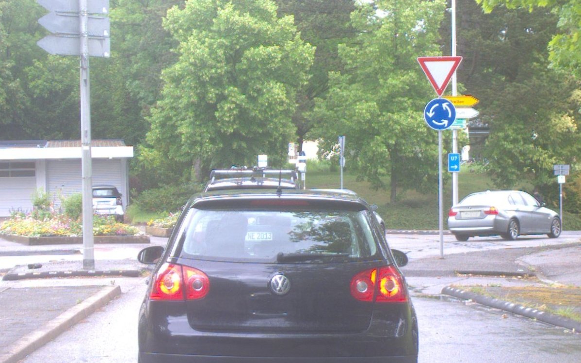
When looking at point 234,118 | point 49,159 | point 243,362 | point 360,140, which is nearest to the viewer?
point 243,362

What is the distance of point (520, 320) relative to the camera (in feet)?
62.7

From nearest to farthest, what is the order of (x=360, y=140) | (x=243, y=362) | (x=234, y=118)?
(x=243, y=362)
(x=234, y=118)
(x=360, y=140)

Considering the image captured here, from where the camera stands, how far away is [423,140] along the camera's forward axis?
68.1 meters

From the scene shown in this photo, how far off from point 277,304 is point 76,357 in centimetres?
516

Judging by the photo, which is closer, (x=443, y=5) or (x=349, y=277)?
(x=349, y=277)

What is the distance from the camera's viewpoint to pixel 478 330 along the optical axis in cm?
1773

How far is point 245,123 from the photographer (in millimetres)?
64235

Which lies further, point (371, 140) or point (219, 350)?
point (371, 140)

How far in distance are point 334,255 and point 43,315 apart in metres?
8.70

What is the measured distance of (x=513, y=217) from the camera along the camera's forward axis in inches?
1795

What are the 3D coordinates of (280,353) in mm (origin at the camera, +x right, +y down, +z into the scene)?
(-61, 971, 9449)

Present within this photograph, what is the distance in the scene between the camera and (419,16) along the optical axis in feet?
224

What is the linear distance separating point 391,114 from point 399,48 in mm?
2825

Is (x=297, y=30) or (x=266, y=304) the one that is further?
(x=297, y=30)

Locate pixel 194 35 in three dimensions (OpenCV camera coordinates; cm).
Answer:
(-381, -575, 6569)

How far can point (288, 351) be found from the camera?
31.0 feet

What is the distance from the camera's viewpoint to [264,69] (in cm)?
6492

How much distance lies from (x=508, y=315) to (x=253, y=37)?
4503 centimetres

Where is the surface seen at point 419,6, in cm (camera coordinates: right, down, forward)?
(551, -743, 7105)

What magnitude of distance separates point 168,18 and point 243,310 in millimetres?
69849

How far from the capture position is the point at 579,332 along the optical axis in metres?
17.6

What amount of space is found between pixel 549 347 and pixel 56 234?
2611cm
